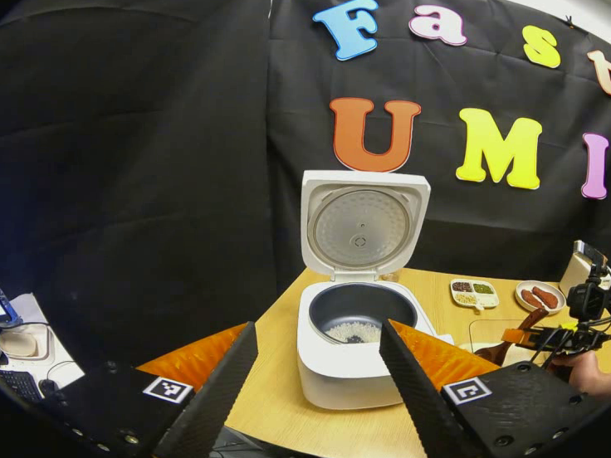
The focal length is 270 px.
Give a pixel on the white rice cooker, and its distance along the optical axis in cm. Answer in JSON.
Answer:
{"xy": [346, 362], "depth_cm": 28.0}

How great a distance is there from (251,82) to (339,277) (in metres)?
0.751

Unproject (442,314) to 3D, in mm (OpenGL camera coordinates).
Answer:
(334, -252, -569)

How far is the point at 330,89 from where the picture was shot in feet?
2.568

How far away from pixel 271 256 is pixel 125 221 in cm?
56.9

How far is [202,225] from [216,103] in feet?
1.401

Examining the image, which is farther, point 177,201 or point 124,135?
point 177,201

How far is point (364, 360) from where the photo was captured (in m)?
0.280

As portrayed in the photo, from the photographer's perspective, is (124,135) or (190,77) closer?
(124,135)

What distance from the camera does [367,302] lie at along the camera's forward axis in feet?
1.651

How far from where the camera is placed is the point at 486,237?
0.760 meters

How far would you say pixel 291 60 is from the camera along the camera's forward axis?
768mm

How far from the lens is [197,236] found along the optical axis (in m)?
0.771

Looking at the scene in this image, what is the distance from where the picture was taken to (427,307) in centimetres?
60.7

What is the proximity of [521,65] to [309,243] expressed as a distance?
985 mm

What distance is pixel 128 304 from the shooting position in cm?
61.2

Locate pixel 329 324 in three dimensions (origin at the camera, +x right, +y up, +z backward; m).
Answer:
(0.043, -0.216, -0.490)
